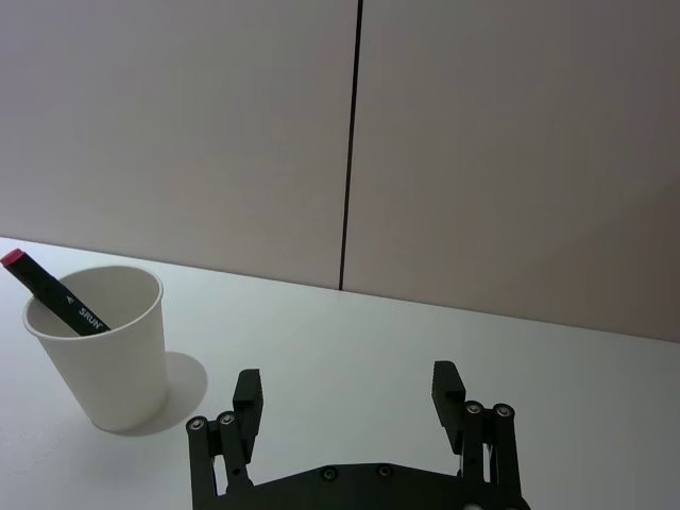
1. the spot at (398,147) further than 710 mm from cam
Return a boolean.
False
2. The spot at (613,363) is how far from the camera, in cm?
47.8 cm.
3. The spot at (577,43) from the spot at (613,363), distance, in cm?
34.9 cm.
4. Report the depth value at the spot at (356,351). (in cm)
46.9 cm.
